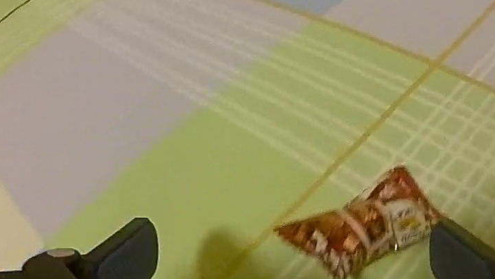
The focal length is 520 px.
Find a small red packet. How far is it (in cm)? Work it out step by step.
Pixel: (394, 214)
Opposite edges: (348, 203), (376, 259)
Size in the image = √((376 - 348)² + (259 - 203)²) = 63 px
True size ≈ 2.1 cm
Distance = focal length × true size / size in the image = 520 × 2.1 / 63 = 17.3 cm
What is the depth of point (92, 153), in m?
0.23
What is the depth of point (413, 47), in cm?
24.2
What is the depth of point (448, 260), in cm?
12.6
